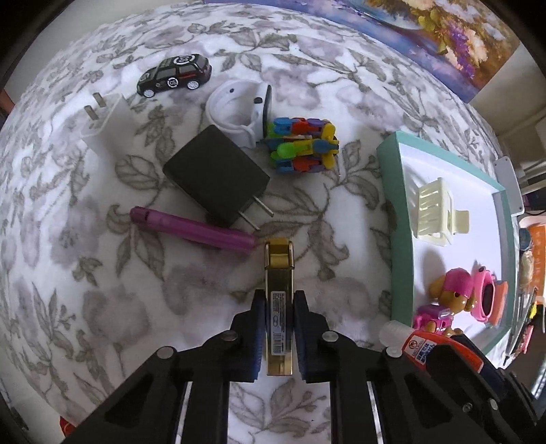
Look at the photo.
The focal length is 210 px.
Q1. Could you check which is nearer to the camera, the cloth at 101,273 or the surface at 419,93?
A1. cloth at 101,273

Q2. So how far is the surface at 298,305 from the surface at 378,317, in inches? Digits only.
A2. 3.1

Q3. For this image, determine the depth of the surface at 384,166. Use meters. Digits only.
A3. 0.147

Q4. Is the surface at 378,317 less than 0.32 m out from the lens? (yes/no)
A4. Yes

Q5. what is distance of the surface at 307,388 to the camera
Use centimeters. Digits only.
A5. 12.3

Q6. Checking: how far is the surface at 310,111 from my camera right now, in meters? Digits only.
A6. 0.153

